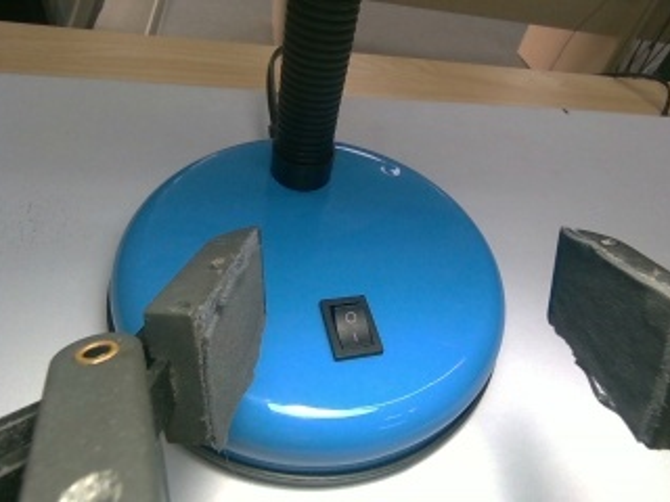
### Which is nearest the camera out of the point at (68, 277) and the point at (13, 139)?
The point at (68, 277)

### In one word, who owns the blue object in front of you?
Unknown

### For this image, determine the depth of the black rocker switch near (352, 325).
About 13.9 cm

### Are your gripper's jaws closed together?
No, they're apart.

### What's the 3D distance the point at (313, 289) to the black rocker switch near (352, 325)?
About 1.8 cm

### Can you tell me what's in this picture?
A round, glossy blue base with a black rocker switch and a ribbed black neck stands on a pale grey surface, with the two dark jaws of my gripper open in front of it.

